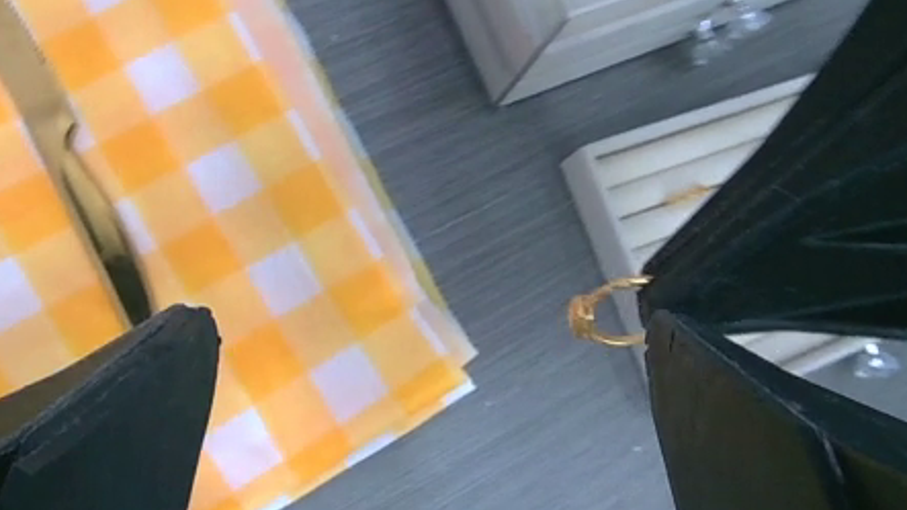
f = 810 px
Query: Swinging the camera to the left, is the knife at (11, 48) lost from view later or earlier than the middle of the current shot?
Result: later
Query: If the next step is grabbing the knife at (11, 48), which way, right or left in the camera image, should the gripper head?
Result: left
